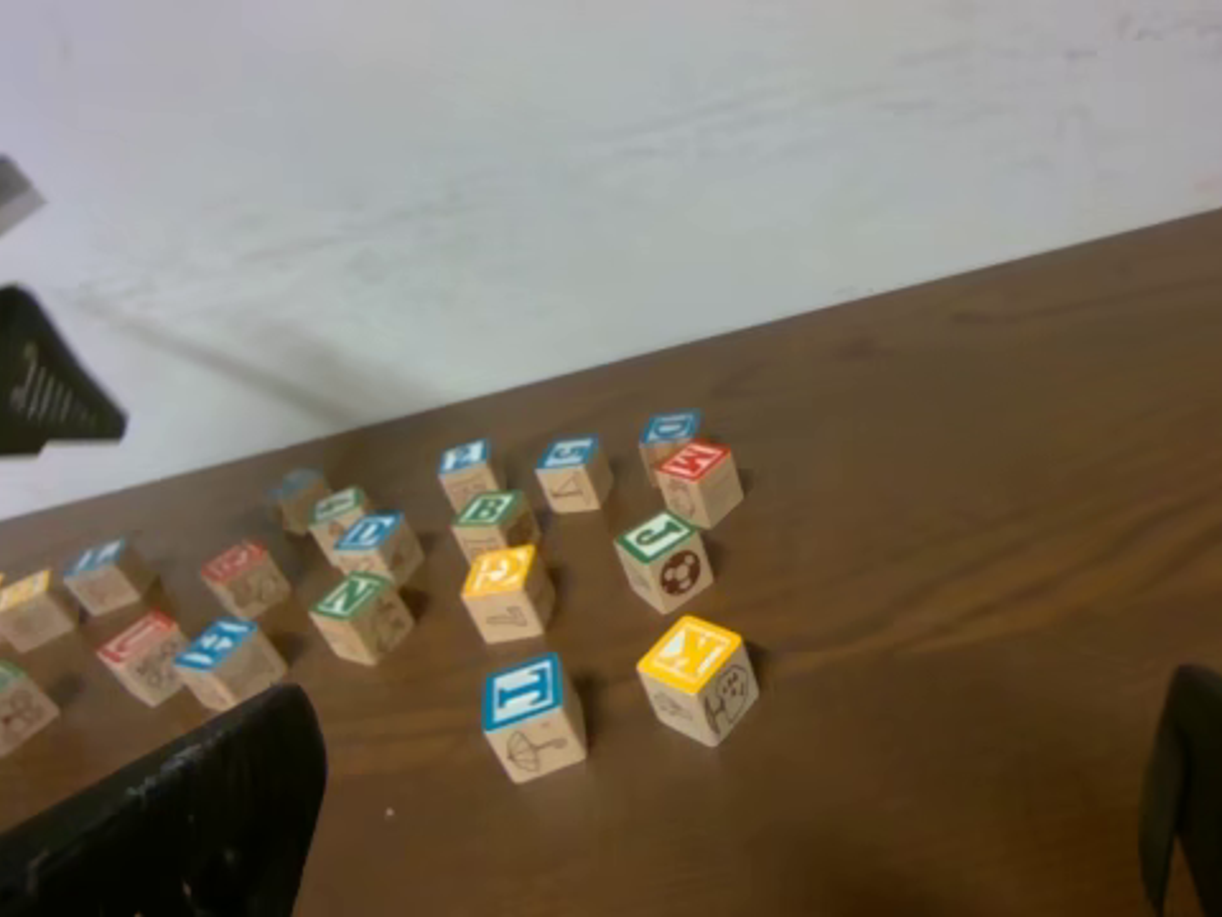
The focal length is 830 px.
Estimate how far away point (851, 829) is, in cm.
26.2
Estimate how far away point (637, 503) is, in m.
0.452
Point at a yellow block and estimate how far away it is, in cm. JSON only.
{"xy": [698, 645], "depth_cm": 30.3}
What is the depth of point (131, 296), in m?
0.579
